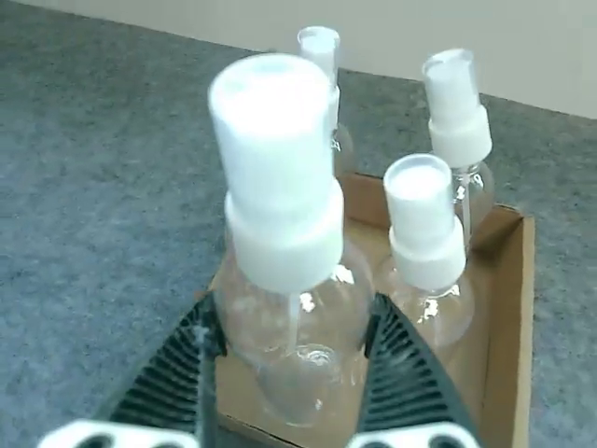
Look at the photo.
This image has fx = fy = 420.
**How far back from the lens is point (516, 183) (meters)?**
0.302 m

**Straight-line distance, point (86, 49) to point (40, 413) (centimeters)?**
35.7 cm

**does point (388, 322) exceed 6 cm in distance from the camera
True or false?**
true

